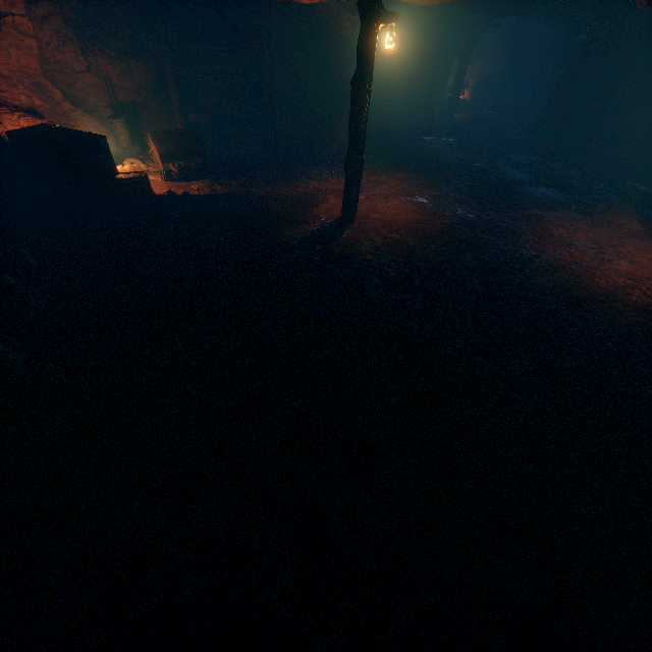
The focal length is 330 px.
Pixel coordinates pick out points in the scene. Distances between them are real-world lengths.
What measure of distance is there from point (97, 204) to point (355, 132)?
6707mm

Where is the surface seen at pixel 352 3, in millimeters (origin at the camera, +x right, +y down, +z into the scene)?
(851, -10169, 10281)

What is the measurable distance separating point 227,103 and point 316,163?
3.74m

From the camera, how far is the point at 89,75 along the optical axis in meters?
10.4

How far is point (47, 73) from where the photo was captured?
32.6 feet

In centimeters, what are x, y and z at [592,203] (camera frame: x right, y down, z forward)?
(880, -406, 1077)

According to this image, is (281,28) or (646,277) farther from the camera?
(281,28)

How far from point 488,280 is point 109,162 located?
9557 millimetres

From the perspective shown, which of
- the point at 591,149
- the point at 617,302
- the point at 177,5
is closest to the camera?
the point at 617,302

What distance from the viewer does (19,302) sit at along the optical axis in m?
5.30

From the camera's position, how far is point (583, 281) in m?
7.45

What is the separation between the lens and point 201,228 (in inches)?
319

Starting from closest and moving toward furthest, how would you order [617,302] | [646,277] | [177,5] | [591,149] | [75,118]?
1. [617,302]
2. [646,277]
3. [177,5]
4. [75,118]
5. [591,149]

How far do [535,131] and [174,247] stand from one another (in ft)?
52.7

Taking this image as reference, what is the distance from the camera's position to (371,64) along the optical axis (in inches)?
274

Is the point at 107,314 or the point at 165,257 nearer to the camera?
the point at 107,314

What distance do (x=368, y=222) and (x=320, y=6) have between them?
761 cm

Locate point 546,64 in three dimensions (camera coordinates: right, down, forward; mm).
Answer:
(11428, -13539, 16891)

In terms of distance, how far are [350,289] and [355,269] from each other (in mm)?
742

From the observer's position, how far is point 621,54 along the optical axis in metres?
12.3

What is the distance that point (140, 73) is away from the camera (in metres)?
11.0

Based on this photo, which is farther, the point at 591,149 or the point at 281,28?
the point at 591,149

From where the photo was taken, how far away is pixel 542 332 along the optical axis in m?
6.03
